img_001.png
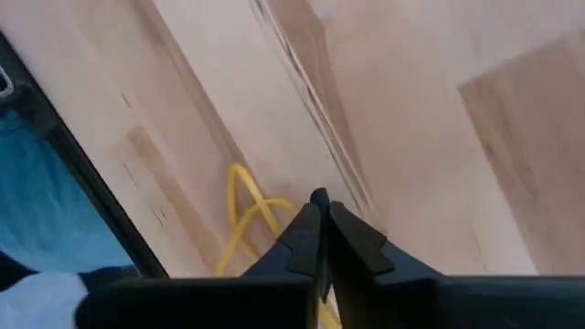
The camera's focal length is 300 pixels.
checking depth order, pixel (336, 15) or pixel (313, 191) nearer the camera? Pixel (336, 15), by the look of it.
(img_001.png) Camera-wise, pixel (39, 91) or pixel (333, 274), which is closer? Pixel (333, 274).
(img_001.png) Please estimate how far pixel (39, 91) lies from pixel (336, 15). That's roughly 16.8 centimetres.
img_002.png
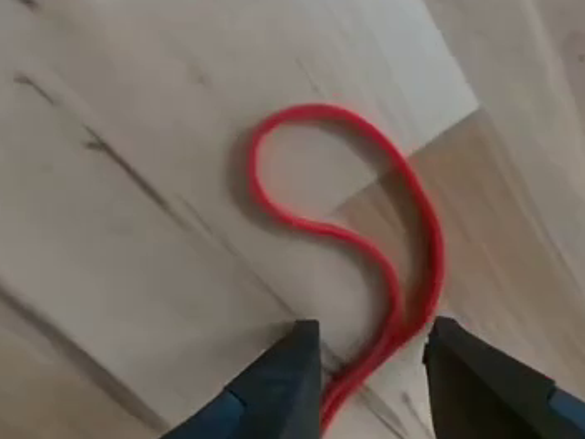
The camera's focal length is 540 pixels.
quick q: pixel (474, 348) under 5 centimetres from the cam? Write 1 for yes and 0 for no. 0
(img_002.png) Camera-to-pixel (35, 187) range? It's about 9.5 centimetres away.
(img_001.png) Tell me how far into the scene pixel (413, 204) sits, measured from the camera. The camera is 11.6 centimetres from pixel (413, 204).
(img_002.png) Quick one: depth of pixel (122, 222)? About 9.8 centimetres.
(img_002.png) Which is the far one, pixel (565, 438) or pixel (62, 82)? Pixel (62, 82), it's more distant.
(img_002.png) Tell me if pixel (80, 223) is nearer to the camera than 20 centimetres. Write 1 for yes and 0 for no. 1
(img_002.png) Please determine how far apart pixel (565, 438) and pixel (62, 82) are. My estimate is 8.8 centimetres.
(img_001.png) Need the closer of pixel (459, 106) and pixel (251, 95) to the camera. Pixel (459, 106) sits closer.
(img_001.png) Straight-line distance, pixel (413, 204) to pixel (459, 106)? About 4.0 centimetres, straight-line.
